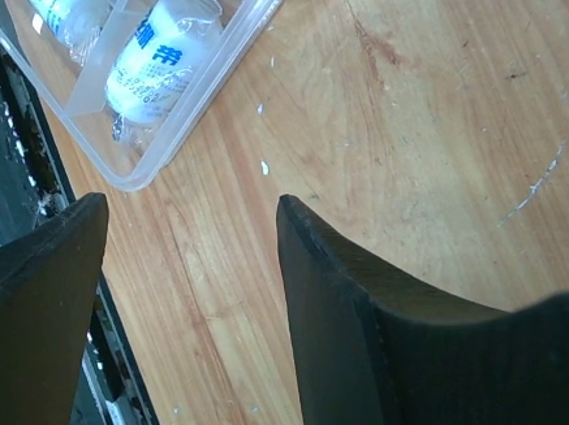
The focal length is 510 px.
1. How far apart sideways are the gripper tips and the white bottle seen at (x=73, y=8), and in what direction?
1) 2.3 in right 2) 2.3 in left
2)
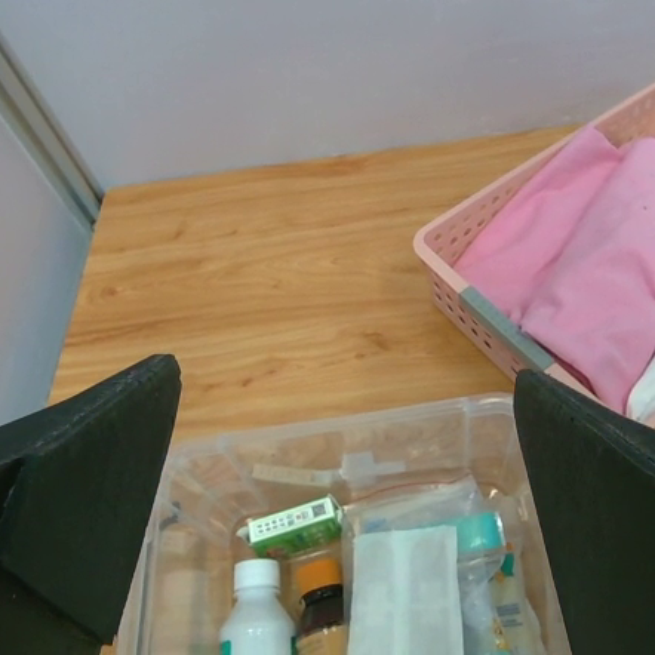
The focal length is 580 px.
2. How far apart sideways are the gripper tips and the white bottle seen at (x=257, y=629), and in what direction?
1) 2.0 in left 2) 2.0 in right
1)
